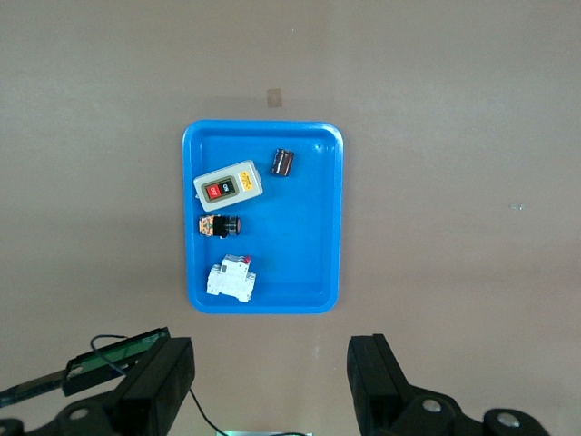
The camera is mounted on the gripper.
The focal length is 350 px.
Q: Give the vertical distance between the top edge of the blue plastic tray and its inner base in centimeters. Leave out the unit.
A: 3
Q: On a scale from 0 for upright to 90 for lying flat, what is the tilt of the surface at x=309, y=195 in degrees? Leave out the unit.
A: 90
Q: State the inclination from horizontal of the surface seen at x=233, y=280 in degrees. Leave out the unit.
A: 8
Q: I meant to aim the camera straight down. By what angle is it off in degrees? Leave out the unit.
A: 10
